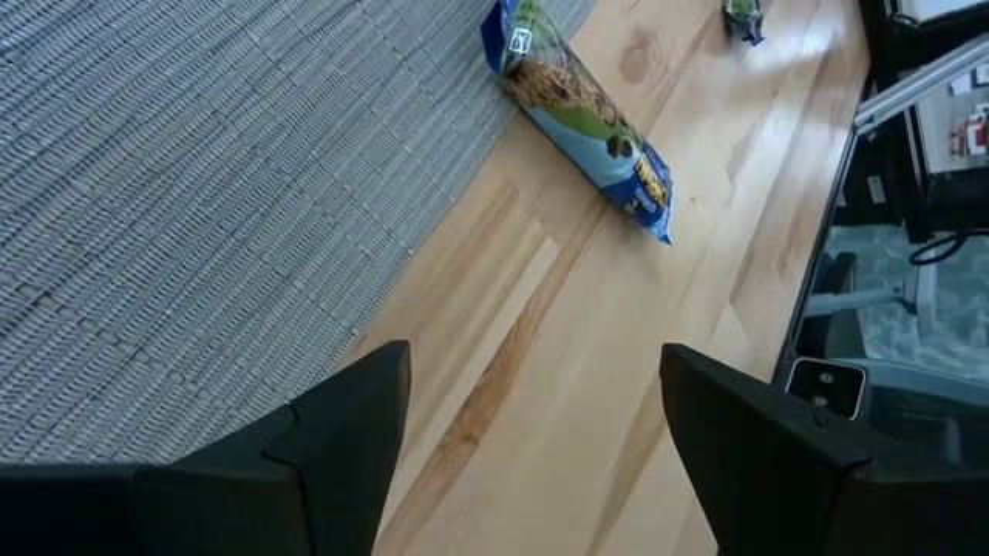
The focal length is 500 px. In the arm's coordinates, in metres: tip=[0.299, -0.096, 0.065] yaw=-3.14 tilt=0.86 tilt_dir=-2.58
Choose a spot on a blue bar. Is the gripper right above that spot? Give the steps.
Blue bar: pixel (580, 115)
Where the gripper would land: (387, 354)
Gap right in the image ~ 0.066 m
Gap up in the image ~ 0.087 m
Image right, in the arm's axes = (cos(yaw), sin(yaw)) = (cos(-3.14), sin(-3.14)) = (-1.000, -0.002)
Image up, in the arm's axes = (-sin(yaw), cos(yaw)) = (0.002, -1.000)
Move = gap right * image right + gap up * image up = 0.066 * (-1.000, -0.002) + 0.087 * (0.002, -1.000) = (-0.066, -0.087) m
Goal = tip + move = (0.299, -0.096) + (-0.066, -0.087) = (0.233, -0.183) m
Length of the move = sqrt((-0.066)**2 + (-0.087)**2) = 0.109 m
Lined up (within 0.02 m)? 0.109 >= 0.02, so no
